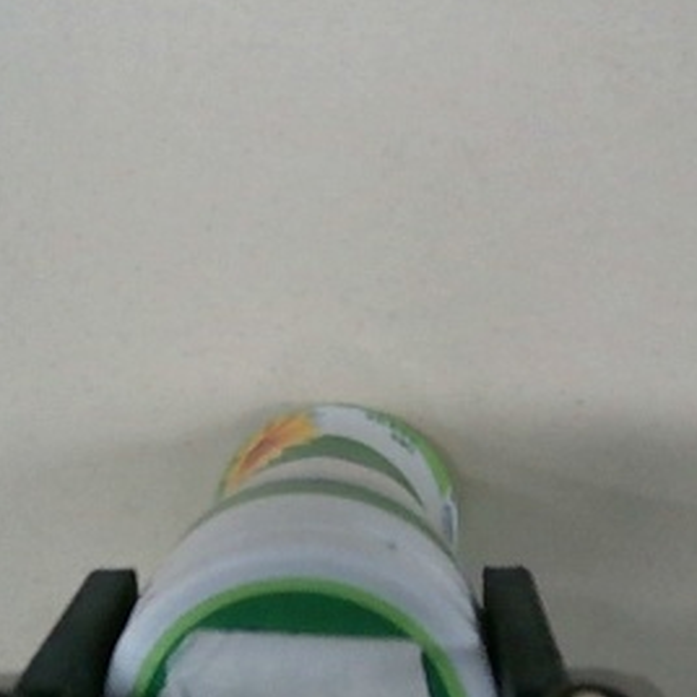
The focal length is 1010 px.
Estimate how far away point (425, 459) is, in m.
0.20
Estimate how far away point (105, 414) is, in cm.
21.7
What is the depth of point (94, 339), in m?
0.22
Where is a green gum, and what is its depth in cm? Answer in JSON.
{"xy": [305, 690], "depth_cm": 12.8}
